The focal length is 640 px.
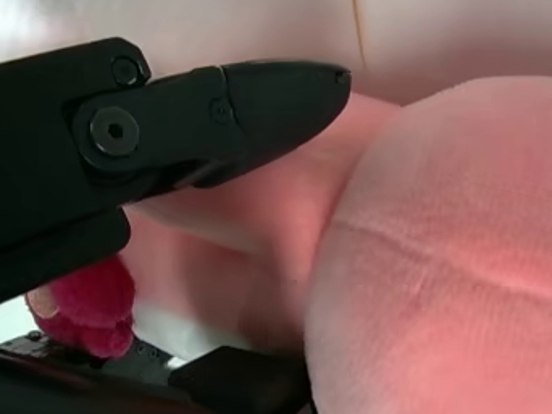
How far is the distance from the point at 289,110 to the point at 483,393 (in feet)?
0.165

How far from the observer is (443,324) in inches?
3.53

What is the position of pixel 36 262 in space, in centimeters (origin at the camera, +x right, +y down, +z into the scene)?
(-3.0, 0.7, 7.9)

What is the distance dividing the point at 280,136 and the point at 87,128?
3.1 cm

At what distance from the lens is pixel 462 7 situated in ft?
0.455

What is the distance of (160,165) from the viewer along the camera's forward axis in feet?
0.279

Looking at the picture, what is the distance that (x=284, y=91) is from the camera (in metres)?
0.100

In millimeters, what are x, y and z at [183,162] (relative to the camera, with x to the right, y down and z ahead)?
(-13, -6, 88)

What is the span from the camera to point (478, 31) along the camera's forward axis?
0.463ft

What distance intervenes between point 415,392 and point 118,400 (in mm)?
44

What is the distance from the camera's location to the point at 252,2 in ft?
0.513

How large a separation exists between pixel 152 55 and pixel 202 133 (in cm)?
9.9

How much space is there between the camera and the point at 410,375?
0.091 meters

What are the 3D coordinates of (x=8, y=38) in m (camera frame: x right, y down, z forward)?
(-0.082, -0.052, 0.196)

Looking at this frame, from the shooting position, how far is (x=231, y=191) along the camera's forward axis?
0.117 metres

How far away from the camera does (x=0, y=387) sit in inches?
2.33
